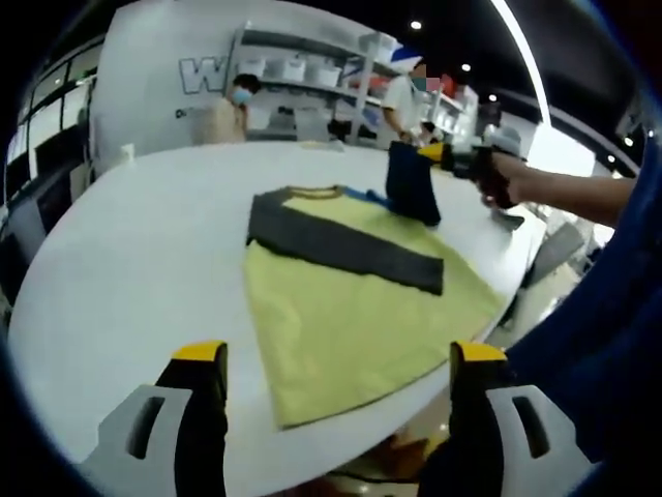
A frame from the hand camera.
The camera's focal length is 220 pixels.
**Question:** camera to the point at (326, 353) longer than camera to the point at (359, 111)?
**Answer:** Nope

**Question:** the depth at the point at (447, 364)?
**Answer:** 192 millimeters

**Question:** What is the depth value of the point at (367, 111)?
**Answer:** 2744 millimeters

